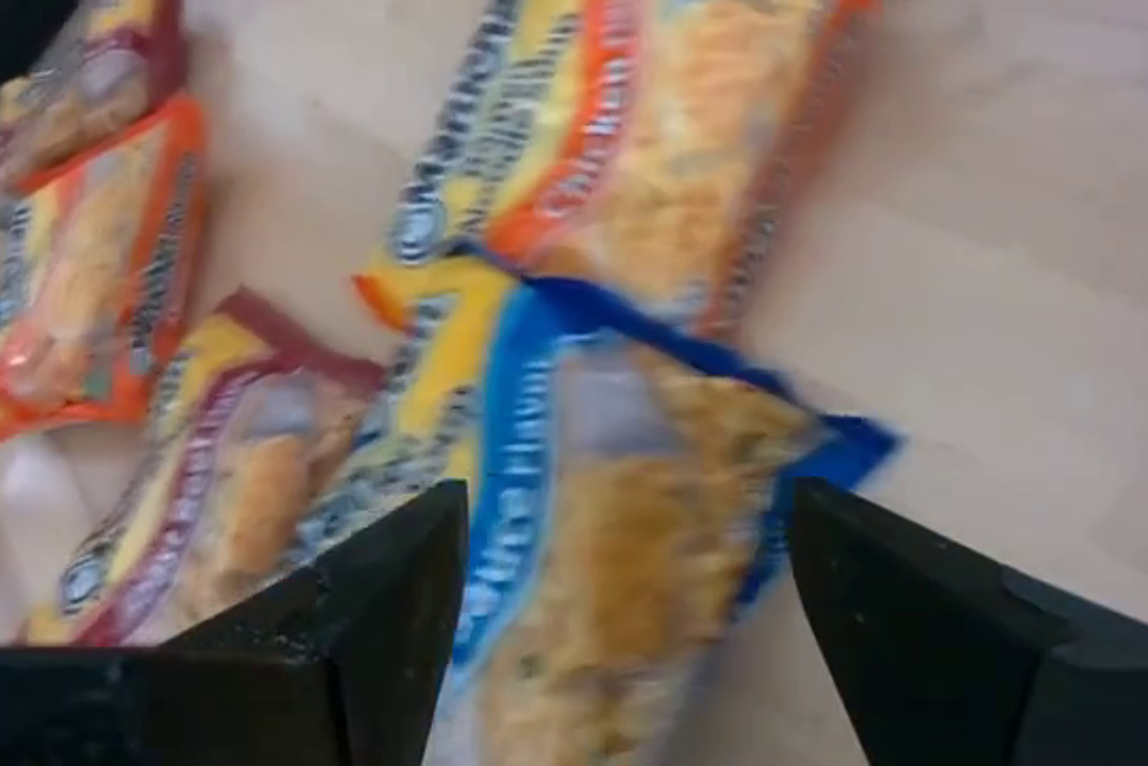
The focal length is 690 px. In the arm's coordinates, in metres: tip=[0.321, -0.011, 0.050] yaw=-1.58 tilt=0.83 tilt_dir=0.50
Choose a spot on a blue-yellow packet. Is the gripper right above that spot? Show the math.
Blue-yellow packet: pixel (619, 511)
Where the gripper would land: (663, 518)
Gap right in the picture: about -0.007 m
Gap up in the picture: about 0.001 m
Picture right, in the arm's axes = (cos(yaw), sin(yaw)) = (cos(-1.58), sin(-1.58)) = (-0.009, -1.000)
Picture up, in the arm's axes = (-sin(yaw), cos(yaw)) = (1.000, -0.009)
Move = gap right * picture right + gap up * picture up = -0.007 * (-0.009, -1.000) + 0.001 * (1.000, -0.009) = (0.001, 0.007) m
New position = tip + move = (0.321, -0.011) + (0.001, 0.007) = (0.322, -0.004) m
Length of the move = sqrt(0.001^2 + 0.007^2) = 0.007 m
Lined up (within 0.02 m)? 0.007 < 0.02, so yes
